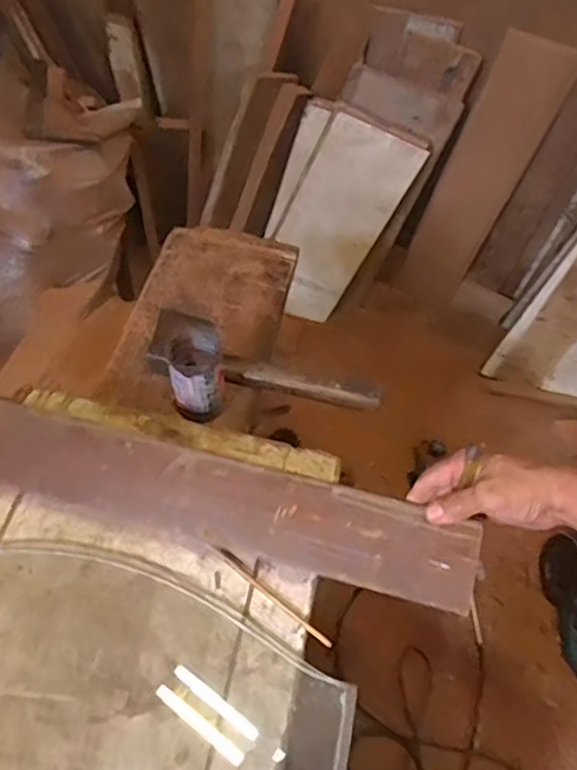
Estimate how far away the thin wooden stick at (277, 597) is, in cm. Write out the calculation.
Edges: (218, 549), (332, 648)
Actual size ≈ 15.3 cm
Apparent size = √((332 − 218)² + (648 − 549)²) = 151 px
Focal length ≈ 630 px
Distance = focal length × actual size / apparent size = 630 × 15.3 / 151 = 63.8 cm
